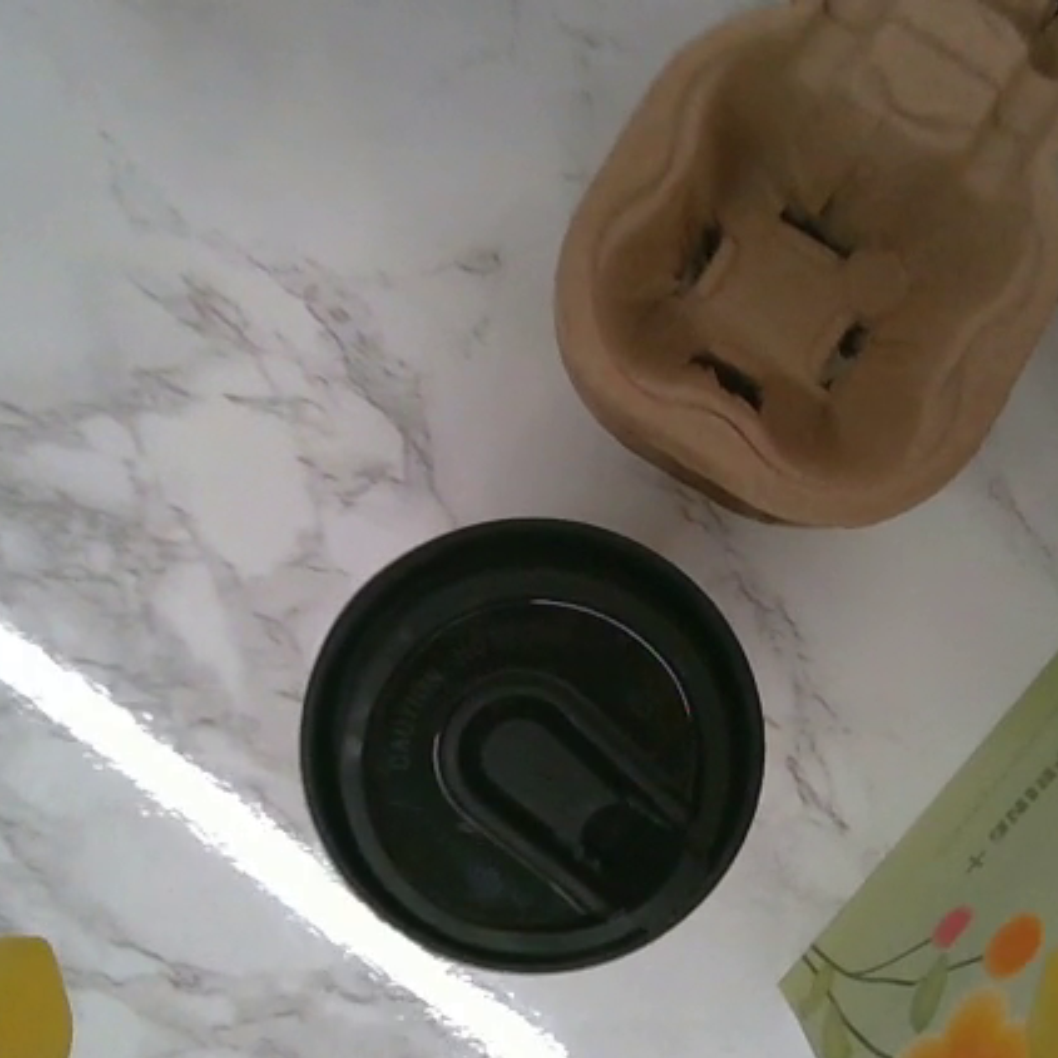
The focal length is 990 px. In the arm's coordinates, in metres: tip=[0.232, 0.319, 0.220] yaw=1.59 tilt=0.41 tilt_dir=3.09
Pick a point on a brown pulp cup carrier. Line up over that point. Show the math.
Brown pulp cup carrier: at (813, 256)
Spot straight below the gripper: (539, 800)
Gap right in the image ≈ 0.074 m
Gap up in the image ≈ 0.126 m
Image right, in the arm's axes = (cos(yaw), sin(yaw)) = (cos(1.59), sin(1.59)) = (-0.019, 1.000)
Image up, in the arm's axes = (-sin(yaw), cos(yaw)) = (-1.000, -0.019)
Move = gap right * image right + gap up * image up = 0.074 * (-0.019, 1.000) + 0.126 * (-1.000, -0.019) = (-0.127, 0.072) m
New position = tip + move = (0.232, 0.319) + (-0.127, 0.072) = (0.105, 0.391) m
Length of the move = sqrt((-0.127)^2 + 0.072^2) = 0.146 m
Lined up before moving (within 0.02 m)? 0.146 >= 0.02, so no
